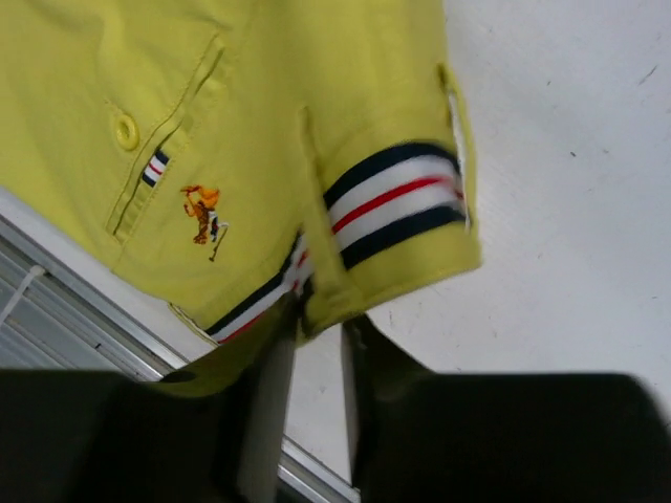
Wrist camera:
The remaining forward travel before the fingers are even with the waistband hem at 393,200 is 3.7 centimeters.
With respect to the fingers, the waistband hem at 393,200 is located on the right.
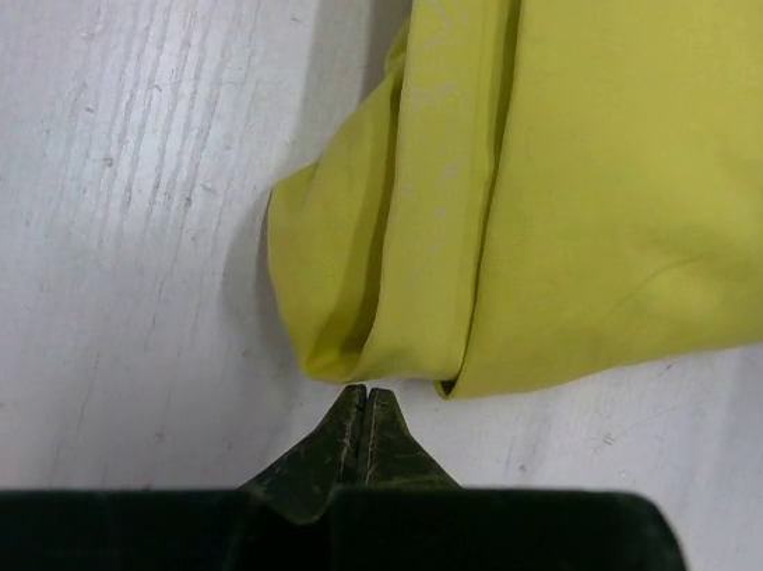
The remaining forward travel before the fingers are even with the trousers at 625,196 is 6.4 centimeters.
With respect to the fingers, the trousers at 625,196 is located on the right.
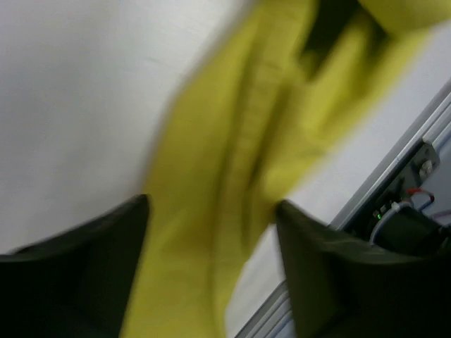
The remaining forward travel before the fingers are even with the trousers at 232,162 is 3.0 centimeters.
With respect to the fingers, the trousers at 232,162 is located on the right.
